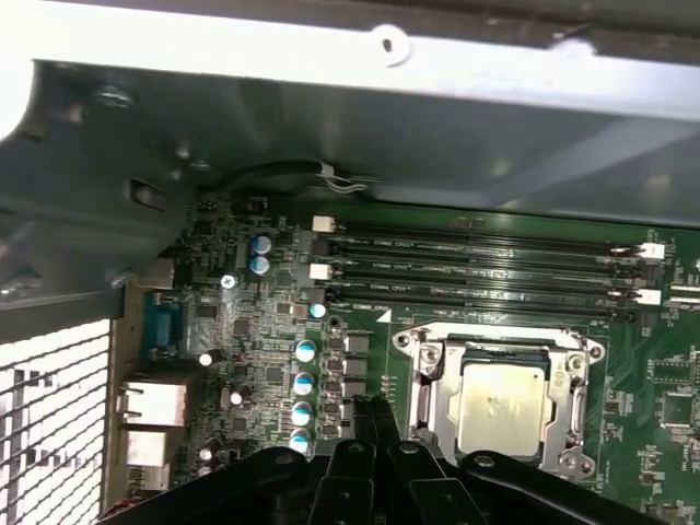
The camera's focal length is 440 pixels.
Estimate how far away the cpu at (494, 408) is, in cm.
21.0
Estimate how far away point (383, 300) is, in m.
0.206
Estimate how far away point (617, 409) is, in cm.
21.2
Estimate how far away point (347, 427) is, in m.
0.202
